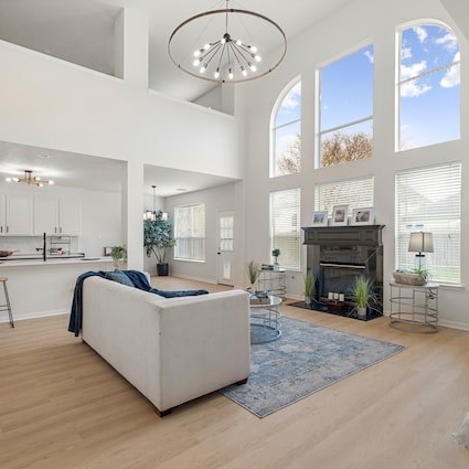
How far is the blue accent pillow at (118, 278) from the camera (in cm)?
353.0
